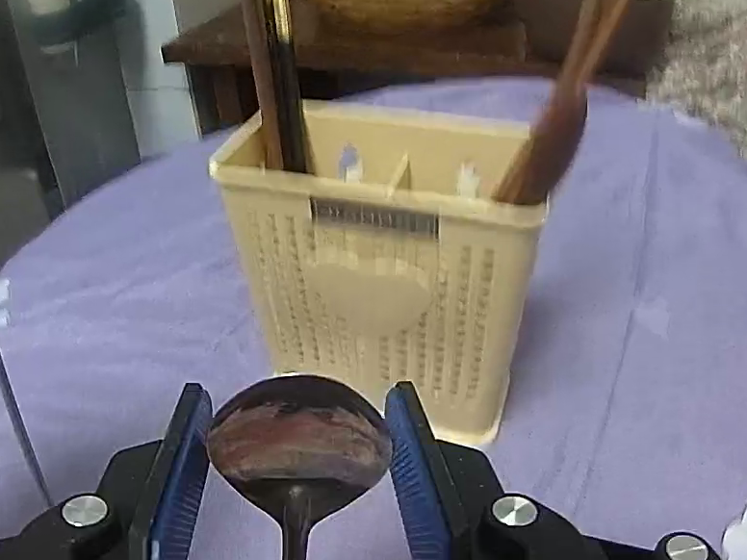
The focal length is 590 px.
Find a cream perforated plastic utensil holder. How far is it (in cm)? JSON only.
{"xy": [384, 277], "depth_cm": 24.7}
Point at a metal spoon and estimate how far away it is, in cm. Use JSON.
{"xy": [298, 443], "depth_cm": 10.2}
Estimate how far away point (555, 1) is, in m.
0.666
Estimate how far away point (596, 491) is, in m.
0.262
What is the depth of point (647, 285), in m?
0.370
